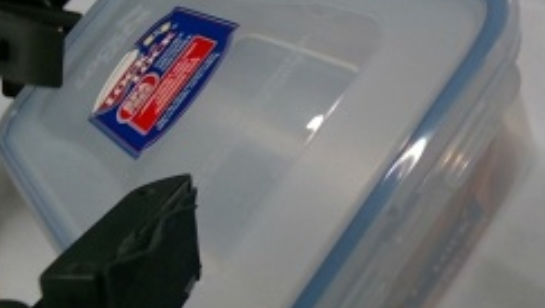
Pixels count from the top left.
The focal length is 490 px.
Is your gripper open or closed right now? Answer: My gripper is open, with its two dark fingers apart.
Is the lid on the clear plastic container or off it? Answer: The lid is on the container.
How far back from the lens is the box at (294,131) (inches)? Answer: The depth at the box at (294,131) is 4.8 in.
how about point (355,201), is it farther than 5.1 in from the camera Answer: no
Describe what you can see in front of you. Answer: A clear plastic food container with a translucent lid and a blue seal around its edge fills most of the view. A blue, red and white label is stuck on the lid, and the container rests on a pale surface. Two dark gripper fingers show at the left side and bottom of the view.
